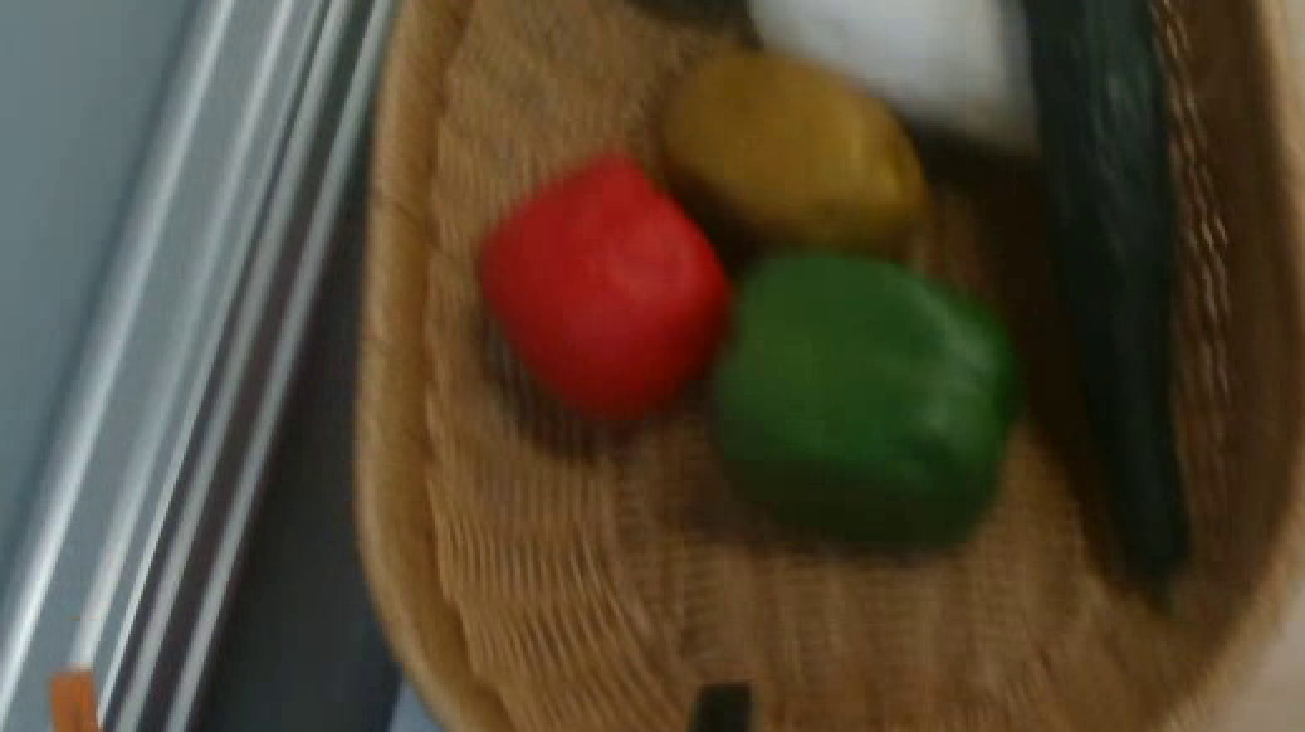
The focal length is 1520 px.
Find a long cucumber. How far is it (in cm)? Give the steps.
Location: (1100, 184)
Opposite edges: (1053, 221), (1173, 203)
Apparent size = sqrt((1173 - 1053)^2 + (221 - 203)^2) = 121 px
Actual size: about 3.3 cm
Distance = focal length * actual size / apparent size = 1520 * 3.3 / 121 = 41.5 cm
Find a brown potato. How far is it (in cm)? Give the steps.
Location: (795, 147)
Opposite edges: (683, 81), (916, 230)
Apparent size = sqrt((916 - 683)^2 + (230 - 81)^2) = 277 px
Actual size: about 8.5 cm
Distance = focal length * actual size / apparent size = 1520 * 8.5 / 277 = 46.6 cm
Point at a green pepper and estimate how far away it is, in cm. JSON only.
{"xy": [871, 393], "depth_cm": 40.8}
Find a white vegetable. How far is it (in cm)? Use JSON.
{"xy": [896, 6], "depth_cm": 44.7}
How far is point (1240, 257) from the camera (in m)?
0.407
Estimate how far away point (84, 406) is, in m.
0.474
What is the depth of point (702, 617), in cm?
44.8
